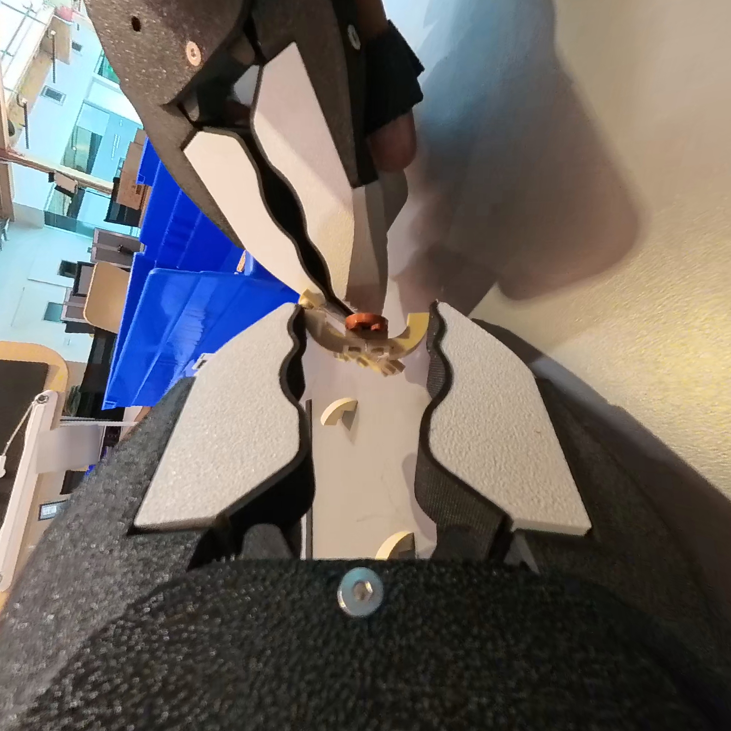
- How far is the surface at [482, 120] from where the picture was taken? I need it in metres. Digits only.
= 0.156
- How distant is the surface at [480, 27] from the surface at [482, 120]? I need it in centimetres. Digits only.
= 5.4
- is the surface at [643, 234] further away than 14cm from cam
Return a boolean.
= false
